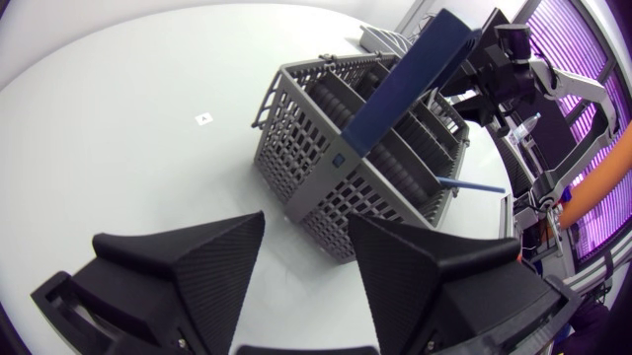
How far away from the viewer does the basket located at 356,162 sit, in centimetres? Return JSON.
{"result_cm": 12.9}
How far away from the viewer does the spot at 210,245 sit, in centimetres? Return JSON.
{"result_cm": 5.5}
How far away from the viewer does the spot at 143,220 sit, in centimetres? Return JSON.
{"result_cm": 15.5}
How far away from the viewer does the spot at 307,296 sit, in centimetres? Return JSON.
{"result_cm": 17.5}
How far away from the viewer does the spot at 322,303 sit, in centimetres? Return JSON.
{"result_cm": 17.5}
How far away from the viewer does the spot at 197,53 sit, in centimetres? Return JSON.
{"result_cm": 30.2}
